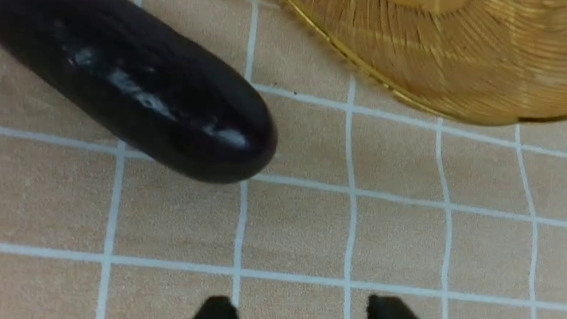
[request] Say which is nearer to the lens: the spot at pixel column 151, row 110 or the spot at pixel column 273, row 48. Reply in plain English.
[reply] Between the spot at pixel column 151, row 110 and the spot at pixel column 273, row 48, the lens is nearest to the spot at pixel column 151, row 110.
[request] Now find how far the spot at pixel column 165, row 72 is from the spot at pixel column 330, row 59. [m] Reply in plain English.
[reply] In the real scene, the spot at pixel column 330, row 59 and the spot at pixel column 165, row 72 are separated by 0.098 m, point to point.
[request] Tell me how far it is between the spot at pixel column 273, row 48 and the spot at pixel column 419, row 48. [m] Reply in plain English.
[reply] The real-world distance between the spot at pixel column 273, row 48 and the spot at pixel column 419, row 48 is approximately 0.077 m.
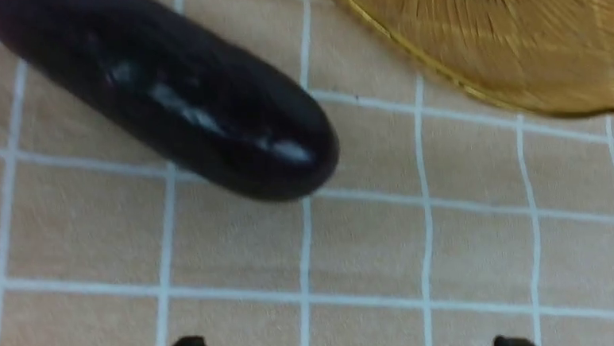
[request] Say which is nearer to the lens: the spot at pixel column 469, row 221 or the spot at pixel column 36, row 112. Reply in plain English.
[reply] Between the spot at pixel column 469, row 221 and the spot at pixel column 36, row 112, the lens is nearest to the spot at pixel column 36, row 112.
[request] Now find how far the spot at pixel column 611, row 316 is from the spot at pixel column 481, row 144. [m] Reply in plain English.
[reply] In the real scene, the spot at pixel column 481, row 144 and the spot at pixel column 611, row 316 are separated by 0.086 m, point to point.
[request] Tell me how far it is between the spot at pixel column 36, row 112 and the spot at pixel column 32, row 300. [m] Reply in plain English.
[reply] The real-world distance between the spot at pixel column 36, row 112 and the spot at pixel column 32, row 300 is approximately 0.060 m.
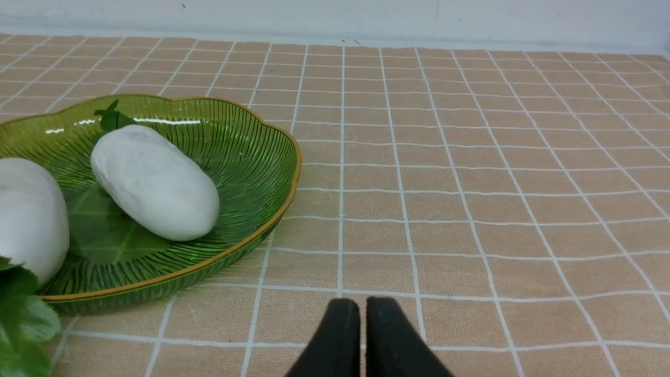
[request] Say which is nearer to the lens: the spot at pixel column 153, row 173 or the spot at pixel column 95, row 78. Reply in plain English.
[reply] Between the spot at pixel column 153, row 173 and the spot at pixel column 95, row 78, the lens is nearest to the spot at pixel column 153, row 173.
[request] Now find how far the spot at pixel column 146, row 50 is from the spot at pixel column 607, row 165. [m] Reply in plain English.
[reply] In the real scene, the spot at pixel column 607, row 165 and the spot at pixel column 146, row 50 are separated by 0.537 m, point to point.
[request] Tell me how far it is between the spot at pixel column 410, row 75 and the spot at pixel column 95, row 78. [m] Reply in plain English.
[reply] The real-world distance between the spot at pixel column 410, row 75 and the spot at pixel column 95, row 78 is approximately 0.352 m.
